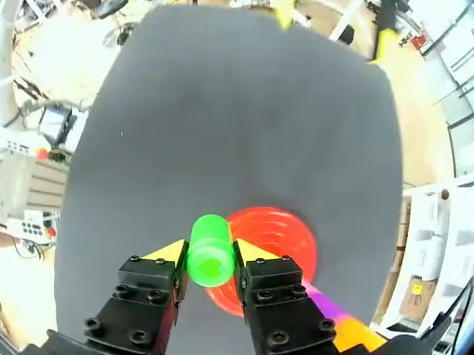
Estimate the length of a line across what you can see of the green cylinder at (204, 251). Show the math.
Actual size ≈ 2.3 cm
Edge pixels: (188, 251), (234, 251)
Size in pixels = 234 - 188 = 46 px
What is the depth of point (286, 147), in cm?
29.5
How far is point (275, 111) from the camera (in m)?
0.305
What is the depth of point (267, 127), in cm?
30.0
